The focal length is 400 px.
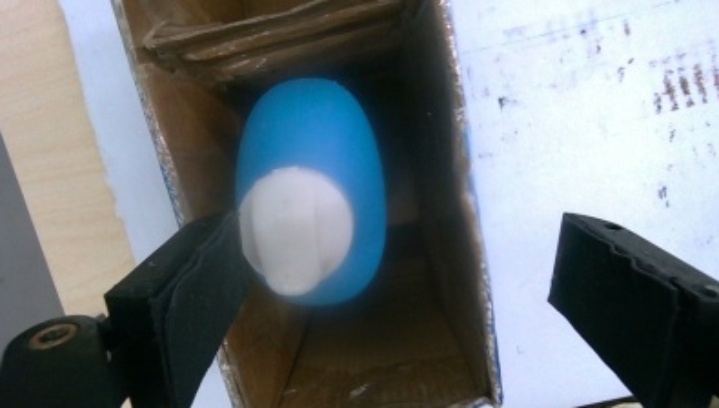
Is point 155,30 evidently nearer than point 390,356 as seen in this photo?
Yes

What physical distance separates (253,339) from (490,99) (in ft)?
0.763

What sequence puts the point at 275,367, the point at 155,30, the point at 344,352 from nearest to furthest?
the point at 155,30 < the point at 275,367 < the point at 344,352

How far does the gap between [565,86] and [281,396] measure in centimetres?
28.0

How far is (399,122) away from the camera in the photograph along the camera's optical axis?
0.960ft

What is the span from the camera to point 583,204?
30.3cm

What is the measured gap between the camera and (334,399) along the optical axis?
17.3 cm

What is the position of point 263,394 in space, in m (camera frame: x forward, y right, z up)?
(0.165, -0.041, -0.080)

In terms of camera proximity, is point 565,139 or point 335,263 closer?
point 335,263

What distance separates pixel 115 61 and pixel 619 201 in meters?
0.400

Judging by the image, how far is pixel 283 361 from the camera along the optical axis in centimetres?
19.5

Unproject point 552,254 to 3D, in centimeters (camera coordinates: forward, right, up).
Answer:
(30.8, 15.1, -3.9)

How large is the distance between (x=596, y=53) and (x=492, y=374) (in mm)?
260

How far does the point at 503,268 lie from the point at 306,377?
18.3cm

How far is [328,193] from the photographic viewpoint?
0.108 meters

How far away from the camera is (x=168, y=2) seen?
0.153 metres

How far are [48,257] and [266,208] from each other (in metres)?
0.332

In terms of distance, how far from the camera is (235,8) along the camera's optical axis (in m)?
0.261

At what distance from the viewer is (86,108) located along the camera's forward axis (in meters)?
0.306

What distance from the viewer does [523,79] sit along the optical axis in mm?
291

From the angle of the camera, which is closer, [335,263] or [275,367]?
[335,263]

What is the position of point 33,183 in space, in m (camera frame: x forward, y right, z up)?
(0.323, -0.269, 0.017)

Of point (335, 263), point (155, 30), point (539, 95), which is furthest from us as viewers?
point (539, 95)
